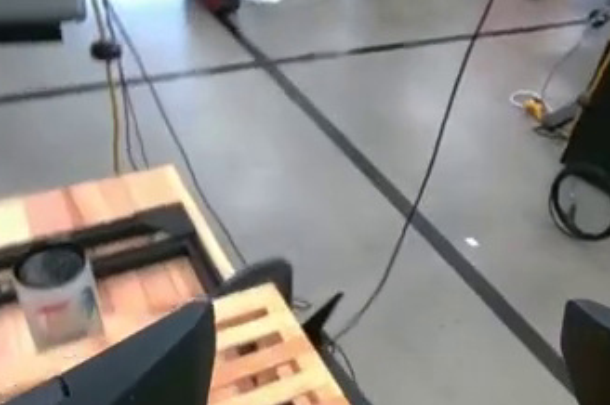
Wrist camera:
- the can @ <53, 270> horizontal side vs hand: Left.
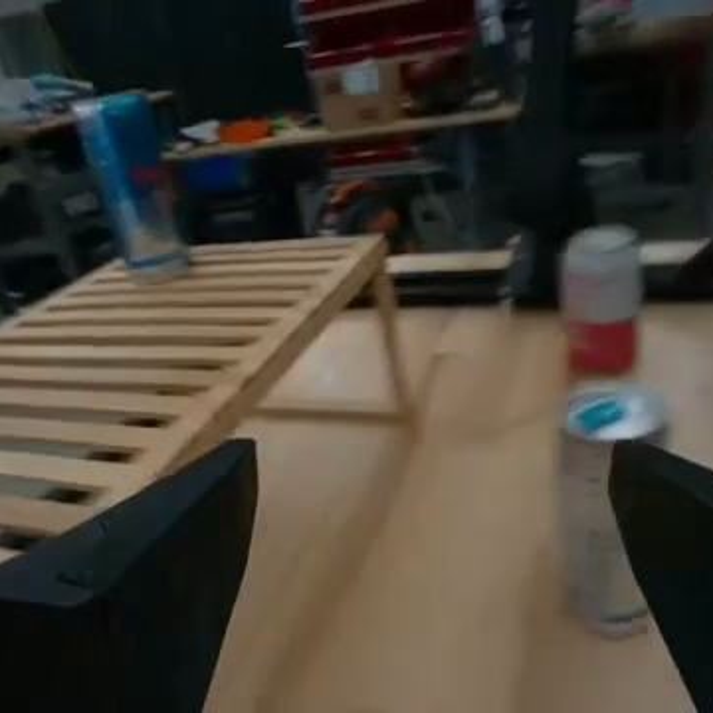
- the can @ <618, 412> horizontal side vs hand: Right.
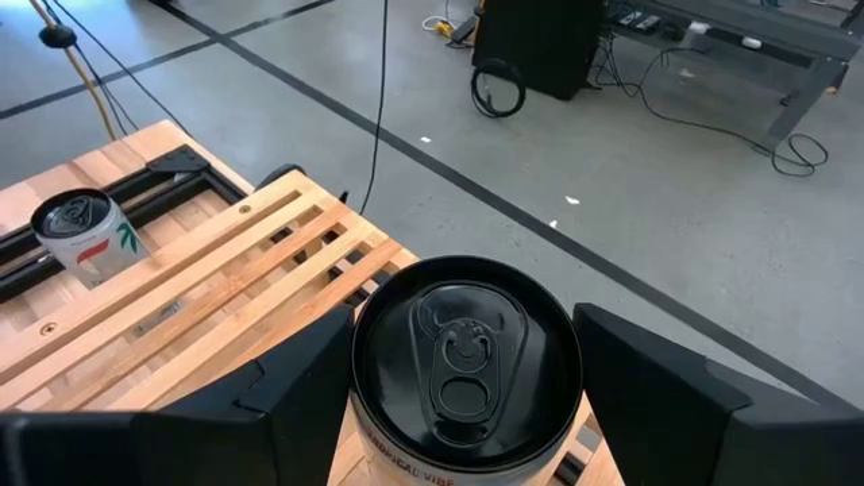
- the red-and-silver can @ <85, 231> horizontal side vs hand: Left.
